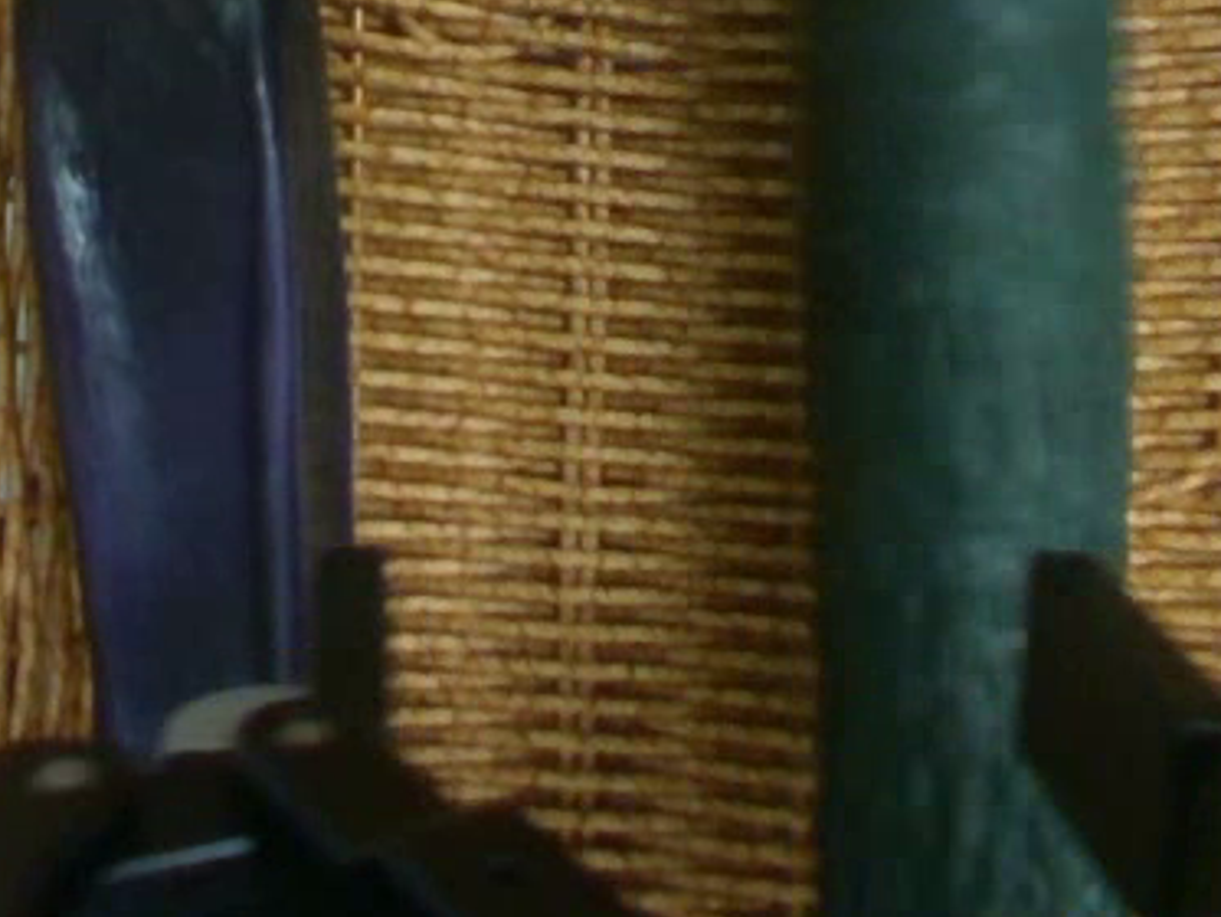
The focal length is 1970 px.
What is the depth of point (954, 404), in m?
0.237
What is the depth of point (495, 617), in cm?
28.0
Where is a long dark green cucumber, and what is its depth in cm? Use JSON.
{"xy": [967, 152], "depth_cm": 23.9}
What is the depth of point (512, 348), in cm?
28.1
